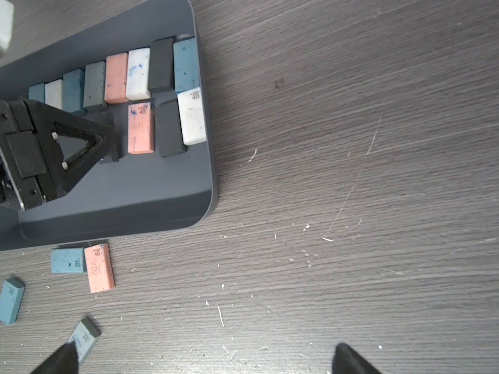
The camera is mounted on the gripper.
find the forward offset of the tray @ (112, 205) from the fingertips along the gripper's axis
Answer in mm.
=> 184 millimeters.
How far left or right of the fingertips is the tray @ (112, 205), in mm?
=> 106 millimeters left.
